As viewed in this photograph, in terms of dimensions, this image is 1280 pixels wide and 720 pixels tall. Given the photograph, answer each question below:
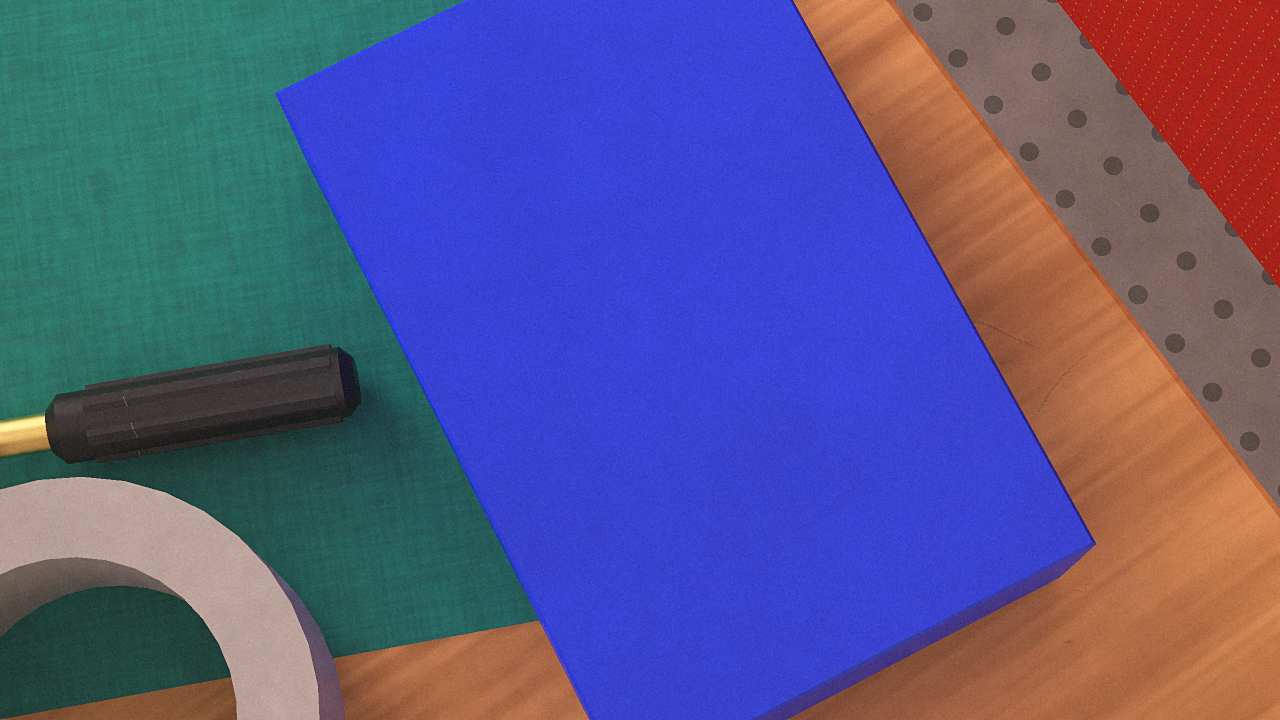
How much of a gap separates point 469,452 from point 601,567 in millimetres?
39

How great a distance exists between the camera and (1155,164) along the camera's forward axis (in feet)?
4.81

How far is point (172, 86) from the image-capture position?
0.65 meters

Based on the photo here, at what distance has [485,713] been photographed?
0.61 meters

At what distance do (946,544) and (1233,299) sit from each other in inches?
36.39

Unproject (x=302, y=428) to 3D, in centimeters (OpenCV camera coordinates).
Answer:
(-8.2, 1.7, 62.3)

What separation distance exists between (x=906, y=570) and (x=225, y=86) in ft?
0.71

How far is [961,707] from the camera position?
2.016 feet

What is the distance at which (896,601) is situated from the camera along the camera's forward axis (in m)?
0.56

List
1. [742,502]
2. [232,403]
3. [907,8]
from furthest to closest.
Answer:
[907,8], [232,403], [742,502]

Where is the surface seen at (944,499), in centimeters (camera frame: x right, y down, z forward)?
(6.7, 3.1, 56.8)

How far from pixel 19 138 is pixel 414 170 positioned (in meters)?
0.12

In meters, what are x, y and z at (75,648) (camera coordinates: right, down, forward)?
(-0.136, 0.070, 0.620)

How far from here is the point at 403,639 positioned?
2.032 feet

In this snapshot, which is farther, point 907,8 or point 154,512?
point 907,8

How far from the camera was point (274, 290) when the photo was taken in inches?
25.14

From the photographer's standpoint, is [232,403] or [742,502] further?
[232,403]

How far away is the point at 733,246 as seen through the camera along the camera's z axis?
0.58m

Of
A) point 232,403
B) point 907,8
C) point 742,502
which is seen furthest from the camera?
point 907,8

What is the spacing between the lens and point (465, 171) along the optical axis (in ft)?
1.92

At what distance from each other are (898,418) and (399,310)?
0.377ft

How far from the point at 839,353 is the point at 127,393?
172mm

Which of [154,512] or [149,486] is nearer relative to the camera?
[154,512]
